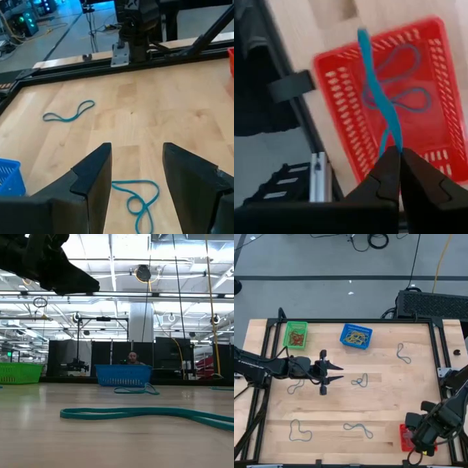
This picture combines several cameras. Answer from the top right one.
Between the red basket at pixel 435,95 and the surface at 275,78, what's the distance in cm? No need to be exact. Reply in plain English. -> ~19 centimetres
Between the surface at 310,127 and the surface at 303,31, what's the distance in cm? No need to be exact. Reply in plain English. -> ~11 centimetres
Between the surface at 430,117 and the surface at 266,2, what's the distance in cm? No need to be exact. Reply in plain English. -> ~22 centimetres
